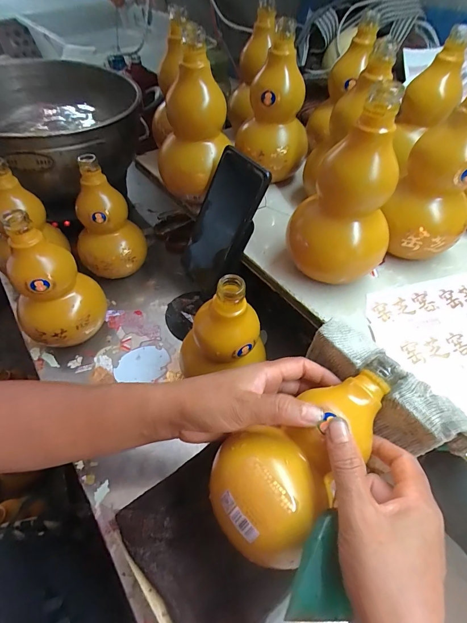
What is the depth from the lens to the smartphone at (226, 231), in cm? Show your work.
Edge pixels: (250, 159), (199, 289)
True span across the view ≈ 17.4 cm
Span in pixels = √((250 - 199)² + (289 - 159)²) = 140 px
Focal length ≈ 320 px
Distance from the camera = focal length × true span / span in pixels = 320 × 17.4 / 140 = 39.8 cm
